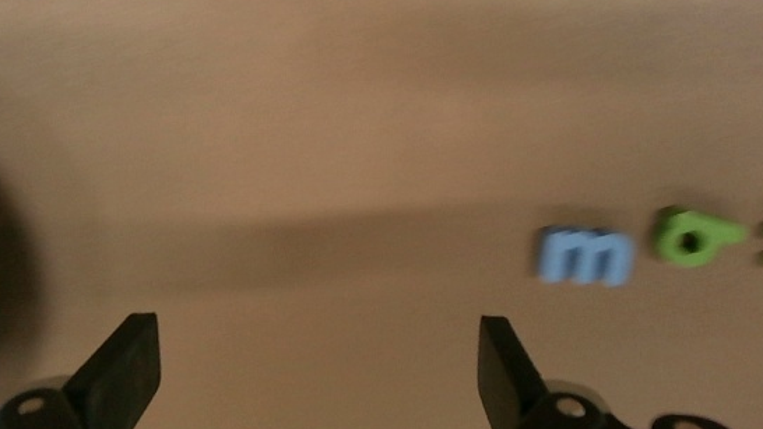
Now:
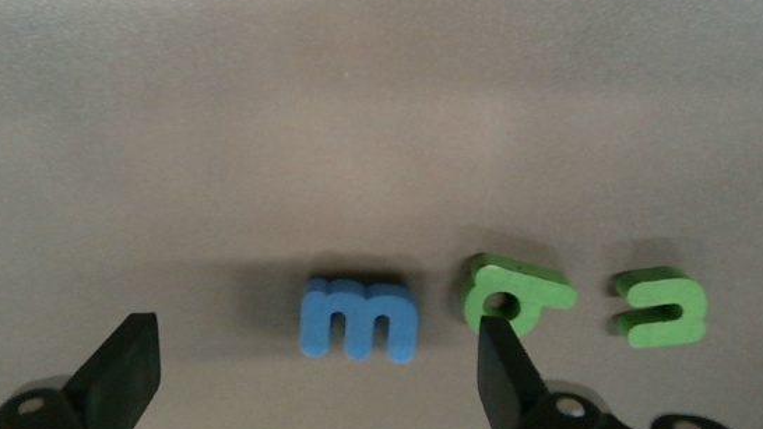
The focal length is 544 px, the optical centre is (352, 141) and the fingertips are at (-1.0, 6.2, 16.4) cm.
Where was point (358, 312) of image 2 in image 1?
[587, 247]
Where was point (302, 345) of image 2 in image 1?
[544, 272]
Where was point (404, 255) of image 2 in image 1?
[618, 206]
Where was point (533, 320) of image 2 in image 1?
[710, 253]
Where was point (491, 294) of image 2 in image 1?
[680, 234]
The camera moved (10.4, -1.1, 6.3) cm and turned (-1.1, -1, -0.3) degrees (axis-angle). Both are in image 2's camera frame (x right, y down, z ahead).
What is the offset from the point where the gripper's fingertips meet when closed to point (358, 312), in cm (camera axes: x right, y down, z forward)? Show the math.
In image 1: (587, 247)
Lens distortion: small
Without the rotation = (587, 247) rotated by (1.1, 1, 0.3) degrees = (597, 238)
Disparity in x = 597 - 358 = 239 px
Pixels from centre = 597 - 352 = 245 px
Depth = (focal length * move right - pixels from centre * move ahead) / disparity = (544 * 10.4 - 245 * 6.3) / 239 = (5657.6 - 1543.5) / 239 = 4114.1 / 239 = 17.2 cm
Right of the camera = (x - centre x) * depth / focal length = (358 - 352) * 17.2 / 544 = 0.2 cm
Down from the camera = (y - centre y) * depth / focal length = (312 - 141) * 17.2 / 544 = 5.4 cm
Offset = (right, down, depth) - fingertips = (0.2, 5.4, 17.2) - (-1.0, 6.2, 16.4) = (1.2, -0.8, 0.8) cm
Between the fingers? maybe
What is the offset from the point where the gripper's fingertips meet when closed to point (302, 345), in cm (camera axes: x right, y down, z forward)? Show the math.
In image 1: (544, 272)
Lens distortion: small
Without the rotation = (544, 272) rotated by (1.1, 1, 0.3) degrees = (553, 263)
Disparity in x = 553 - 302 = 251 px
Pixels from centre = 553 - 352 = 201 px
Depth = (focal length * move right - pixels from centre * move ahead) / disparity = (544 * 10.4 - 201 * 6.3) / 251 = (5657.6 - 1266.3) / 251 = 4391.3 / 251 = 17.5 cm
Right of the camera = (x - centre x) * depth / focal length = (302 - 352) * 17.5 / 544 = -1.6 cm
Down from the camera = (y - centre y) * depth / focal length = (345 - 141) * 17.5 / 544 = 6.6 cm
Offset = (right, down, depth) - fingertips = (-1.6, 6.6, 17.5) - (-1.0, 6.2, 16.4) = (-0.6, 0.4, 1.1) cm
Between the fingers? maybe
